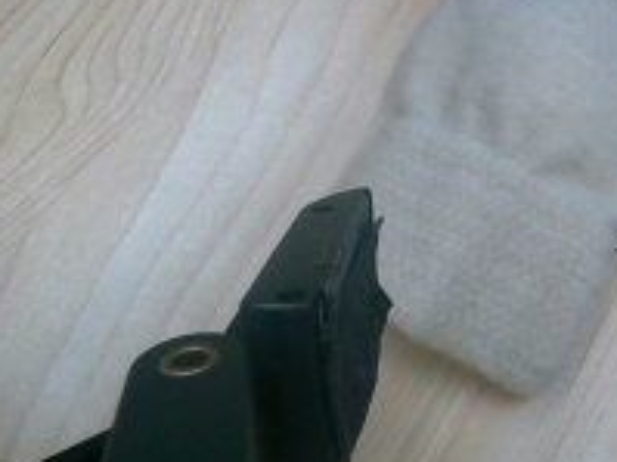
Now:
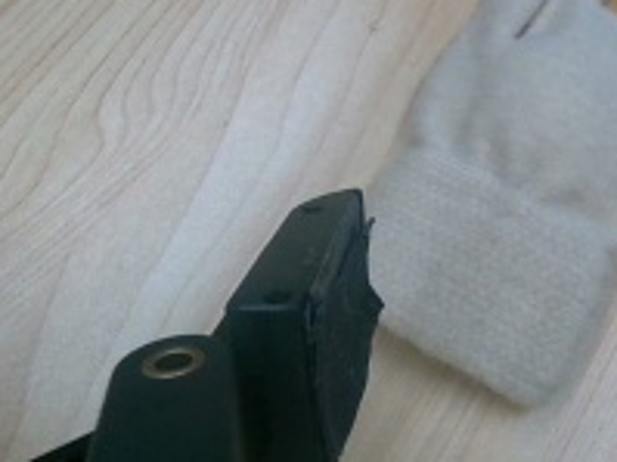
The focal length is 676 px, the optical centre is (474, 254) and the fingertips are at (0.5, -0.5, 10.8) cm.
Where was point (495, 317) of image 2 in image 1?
[488, 298]
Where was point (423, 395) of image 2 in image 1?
[407, 382]
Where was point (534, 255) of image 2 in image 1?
[530, 231]
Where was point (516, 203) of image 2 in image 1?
[509, 174]
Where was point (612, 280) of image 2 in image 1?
[615, 256]
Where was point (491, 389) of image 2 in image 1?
[484, 376]
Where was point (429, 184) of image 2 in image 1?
[414, 156]
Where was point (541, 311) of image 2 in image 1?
[538, 291]
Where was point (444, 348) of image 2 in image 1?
[433, 333]
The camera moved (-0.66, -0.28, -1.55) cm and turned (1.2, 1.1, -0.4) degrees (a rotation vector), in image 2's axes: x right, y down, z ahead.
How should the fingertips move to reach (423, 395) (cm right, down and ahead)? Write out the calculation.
In image 1: (407, 382)
Lens distortion: small
Without the rotation = (407, 382) rotated by (-1.2, -1.1, 0.4) degrees = (393, 396)
Parallax in x = 393 - 423 = -30 px
Pixels from centre = 393 - 474 = -81 px
Depth = (focal length * move right - pixels from centre * move ahead) / parallax = (676 * (-0.66) - (-81) * (-1.55)) / (-30) = (-446.16 - 125.55) / (-30) = -571.71 / (-30) = 19.1 cm
Right of the camera = (x - centre x) * depth / focal length = (423 - 474) * 19.1 / 676 = -1.4 cm
Down from the camera = (y - centre y) * depth / focal length = (395 - 254) * 19.1 / 676 = 4.0 cm
Offset = (right, down, depth) - fingertips = (-1.4, 4.0, 19.1) - (0.5, -0.5, 10.8) = (-1.9, 4.5, 8.3) cm
Between the fingers? no
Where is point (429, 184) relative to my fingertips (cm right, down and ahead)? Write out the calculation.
In image 1: (414, 156)
Lens distortion: small
Without the rotation = (414, 156) rotated by (-1.2, -1.1, 0.4) degrees = (402, 170)
Parallax in x = 402 - 429 = -27 px
Pixels from centre = 402 - 474 = -72 px
Depth = (focal length * move right - pixels from centre * move ahead) / parallax = (676 * (-0.66) - (-72) * (-1.55)) / (-27) = (-446.16 - 111.6) / (-27) = -557.76 / (-27) = 20.7 cm
Right of the camera = (x - centre x) * depth / focal length = (429 - 474) * 20.7 / 676 = -1.4 cm
Down from the camera = (y - centre y) * depth / focal length = (184 - 254) * 20.7 / 676 = -2.1 cm
Offset = (right, down, depth) - fingertips = (-1.4, -2.1, 20.7) - (0.5, -0.5, 10.8) = (-1.9, -1.6, 9.9) cm
Between the fingers? no
